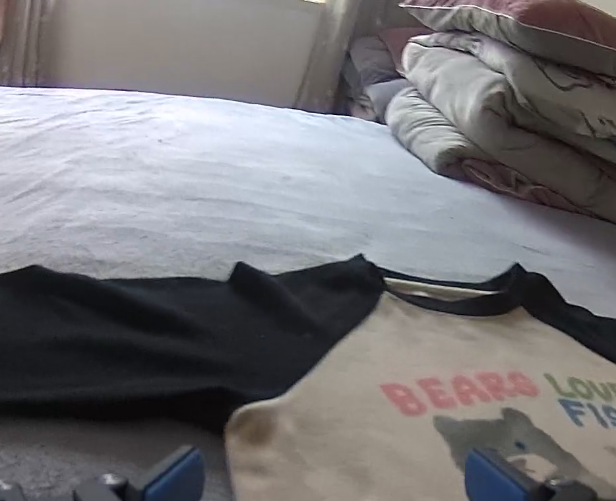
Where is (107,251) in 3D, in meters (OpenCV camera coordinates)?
(-0.149, -0.004, 0.348)

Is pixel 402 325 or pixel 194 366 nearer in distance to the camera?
pixel 194 366

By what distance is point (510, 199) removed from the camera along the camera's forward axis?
0.863 m

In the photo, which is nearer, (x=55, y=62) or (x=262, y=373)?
(x=262, y=373)

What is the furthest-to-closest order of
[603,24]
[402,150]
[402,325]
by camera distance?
[402,150] → [603,24] → [402,325]

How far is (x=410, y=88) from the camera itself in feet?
4.256

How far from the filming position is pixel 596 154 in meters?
0.864

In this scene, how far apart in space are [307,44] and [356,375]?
2.392 meters

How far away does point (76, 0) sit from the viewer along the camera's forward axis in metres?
2.048

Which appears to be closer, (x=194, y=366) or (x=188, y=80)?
(x=194, y=366)

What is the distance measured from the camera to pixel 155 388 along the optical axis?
0.672ft

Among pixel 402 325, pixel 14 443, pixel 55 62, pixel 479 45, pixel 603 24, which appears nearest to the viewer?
pixel 14 443

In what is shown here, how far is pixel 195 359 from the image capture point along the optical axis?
0.777ft

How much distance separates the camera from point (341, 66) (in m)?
2.293

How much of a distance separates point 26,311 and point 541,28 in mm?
862

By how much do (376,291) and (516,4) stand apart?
2.387 ft

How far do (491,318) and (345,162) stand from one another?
1.752 feet

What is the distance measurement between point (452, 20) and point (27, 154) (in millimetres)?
940

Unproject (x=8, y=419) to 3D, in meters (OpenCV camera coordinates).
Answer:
(-0.134, 0.068, 0.180)

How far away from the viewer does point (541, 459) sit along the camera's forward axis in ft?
0.702

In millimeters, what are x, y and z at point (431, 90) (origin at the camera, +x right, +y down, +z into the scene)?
(281, -384, 1092)

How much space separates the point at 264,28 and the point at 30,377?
2415 mm

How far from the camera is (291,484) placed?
176 millimetres
